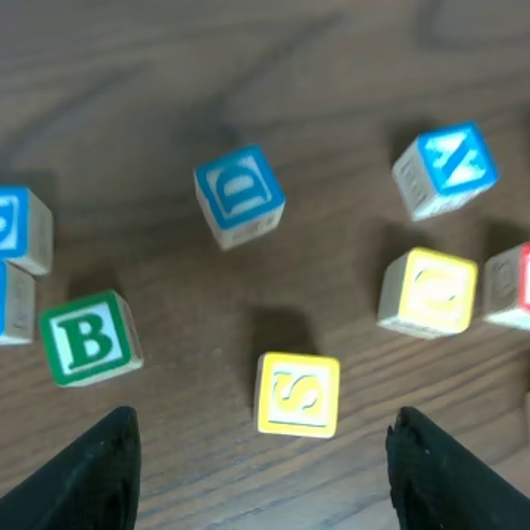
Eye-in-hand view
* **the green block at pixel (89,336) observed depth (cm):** 18
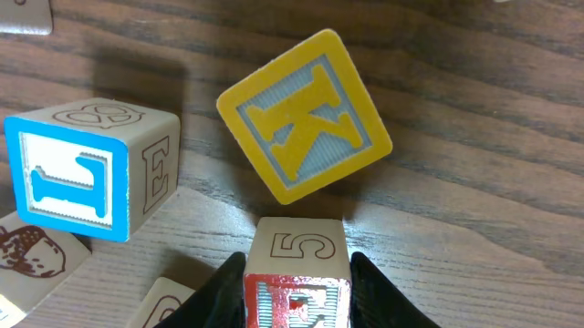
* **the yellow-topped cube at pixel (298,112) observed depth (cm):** 6
